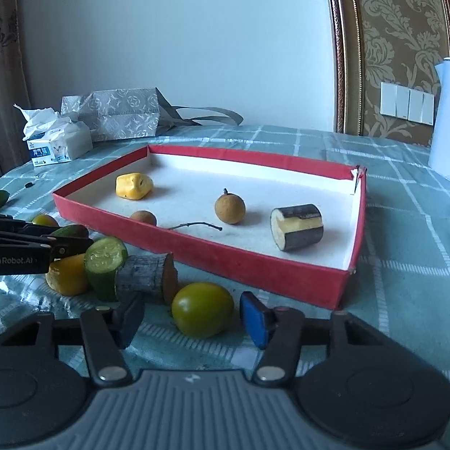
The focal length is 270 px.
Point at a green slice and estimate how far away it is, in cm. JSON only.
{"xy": [107, 253], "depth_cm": 18.1}
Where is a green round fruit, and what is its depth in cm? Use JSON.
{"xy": [202, 309], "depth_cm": 14.1}
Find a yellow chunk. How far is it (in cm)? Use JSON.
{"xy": [133, 186], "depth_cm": 30.3}
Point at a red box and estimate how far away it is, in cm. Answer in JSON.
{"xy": [312, 275], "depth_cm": 14.8}
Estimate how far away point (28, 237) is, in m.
0.16
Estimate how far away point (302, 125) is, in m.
0.70
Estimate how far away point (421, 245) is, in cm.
19.1
